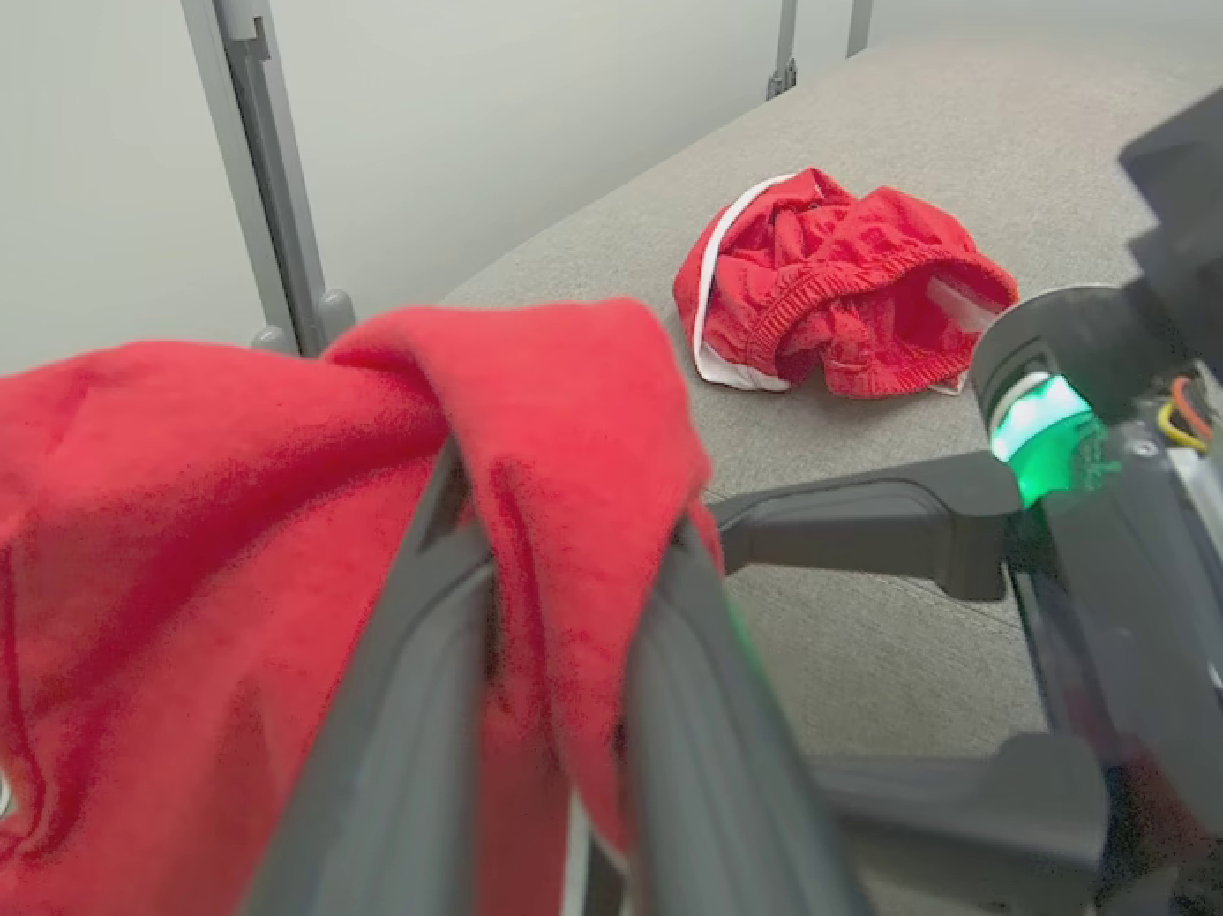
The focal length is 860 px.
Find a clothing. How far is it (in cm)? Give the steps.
Location: (833, 281)
Opposite edges: (679, 272), (1017, 294)
Apparent span = sqrt((1017 - 679)**2 + (294 - 272)**2) = 339 px
True span ~ 17.6 cm
Depth = focal length * true span / apparent span = 860 * 17.6 / 339 = 44.6 cm
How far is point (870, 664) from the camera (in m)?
0.39
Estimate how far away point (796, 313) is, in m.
0.41
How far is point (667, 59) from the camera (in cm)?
121.6
